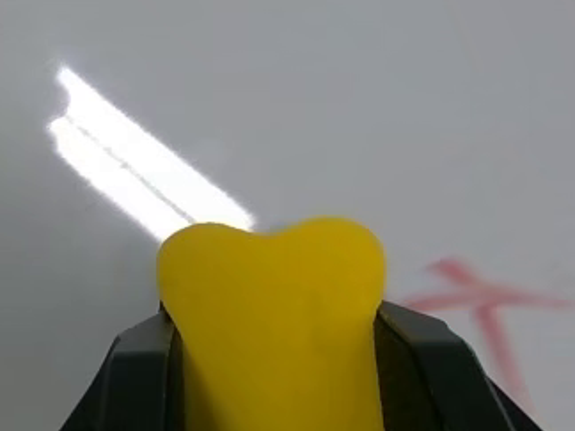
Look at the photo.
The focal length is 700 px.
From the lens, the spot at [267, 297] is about 3.7 in away.
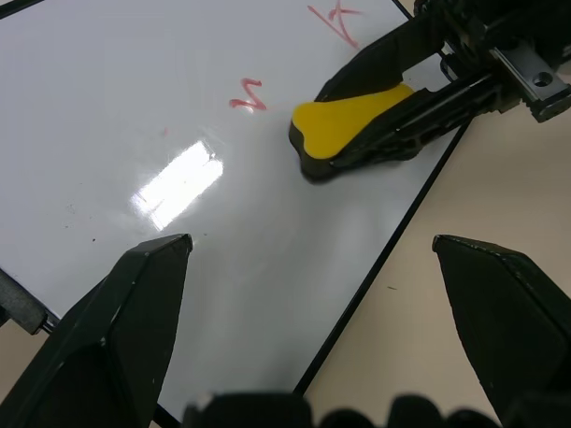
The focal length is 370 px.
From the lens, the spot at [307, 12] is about 8.3 in away.
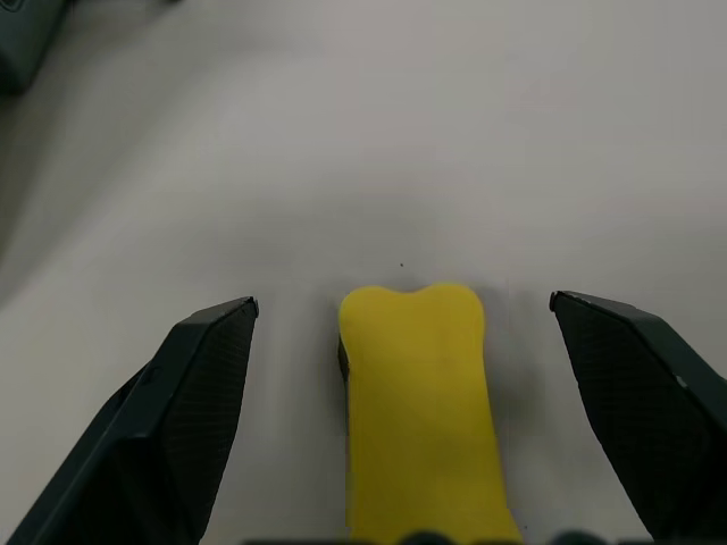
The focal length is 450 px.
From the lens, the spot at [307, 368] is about 4.5 in away.
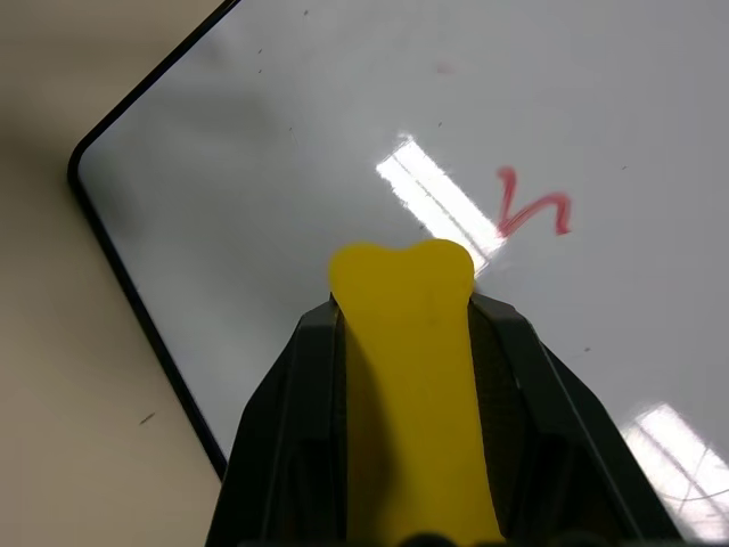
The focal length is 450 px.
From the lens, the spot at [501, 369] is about 2.8 in away.
